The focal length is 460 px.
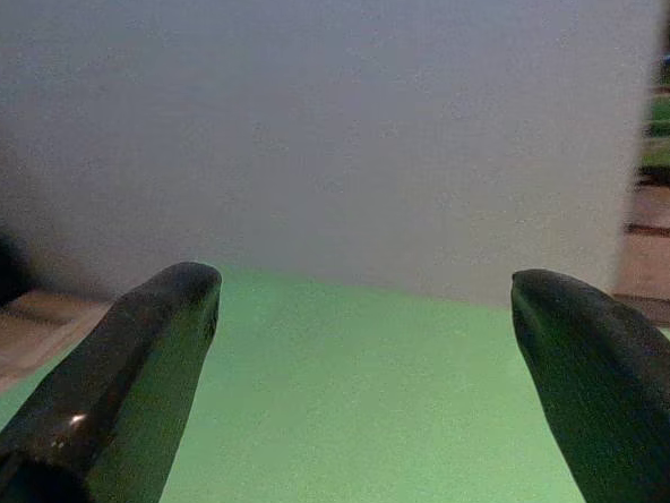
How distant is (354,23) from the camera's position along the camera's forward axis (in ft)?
1.330

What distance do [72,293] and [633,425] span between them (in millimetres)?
905

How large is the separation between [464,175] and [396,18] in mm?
152

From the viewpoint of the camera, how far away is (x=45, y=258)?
84.2 cm

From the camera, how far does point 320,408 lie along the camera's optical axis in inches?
14.81

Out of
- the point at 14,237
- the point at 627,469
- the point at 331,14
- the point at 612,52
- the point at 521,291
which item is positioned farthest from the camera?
the point at 14,237

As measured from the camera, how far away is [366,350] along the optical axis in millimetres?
435

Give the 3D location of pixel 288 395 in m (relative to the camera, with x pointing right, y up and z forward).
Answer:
(-0.039, -0.123, 0.392)

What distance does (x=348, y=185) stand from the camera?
496 millimetres

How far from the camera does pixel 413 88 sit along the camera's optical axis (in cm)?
41.5

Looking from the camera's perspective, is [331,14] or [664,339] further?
[331,14]

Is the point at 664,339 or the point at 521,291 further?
the point at 521,291

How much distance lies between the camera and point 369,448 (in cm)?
33.9

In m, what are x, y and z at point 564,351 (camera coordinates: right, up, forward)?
(0.041, -0.018, 0.082)

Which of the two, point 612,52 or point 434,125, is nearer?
point 612,52

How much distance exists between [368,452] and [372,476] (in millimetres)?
19

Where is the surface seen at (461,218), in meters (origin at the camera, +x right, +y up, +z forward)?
(0.126, 0.033, 0.460)

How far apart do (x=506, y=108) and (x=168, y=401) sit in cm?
39.1

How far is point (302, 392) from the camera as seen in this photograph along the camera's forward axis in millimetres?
393

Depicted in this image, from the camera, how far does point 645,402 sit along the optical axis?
0.062 m

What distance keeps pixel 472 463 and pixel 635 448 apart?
28.4 cm

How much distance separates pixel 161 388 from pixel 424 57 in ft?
1.284

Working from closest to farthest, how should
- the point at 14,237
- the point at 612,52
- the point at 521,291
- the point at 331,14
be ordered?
the point at 521,291
the point at 612,52
the point at 331,14
the point at 14,237
